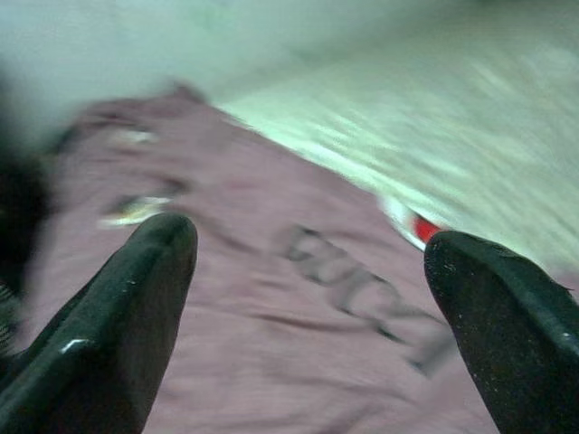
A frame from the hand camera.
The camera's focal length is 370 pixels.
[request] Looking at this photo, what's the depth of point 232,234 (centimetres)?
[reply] 42.4 centimetres
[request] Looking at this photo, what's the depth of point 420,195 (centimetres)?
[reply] 44.0 centimetres
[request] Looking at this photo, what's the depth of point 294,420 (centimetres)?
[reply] 20.3 centimetres
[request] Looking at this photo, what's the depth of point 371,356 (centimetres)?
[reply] 21.5 centimetres
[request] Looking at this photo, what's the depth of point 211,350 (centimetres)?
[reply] 27.1 centimetres
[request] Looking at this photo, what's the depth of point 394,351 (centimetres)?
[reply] 21.1 centimetres
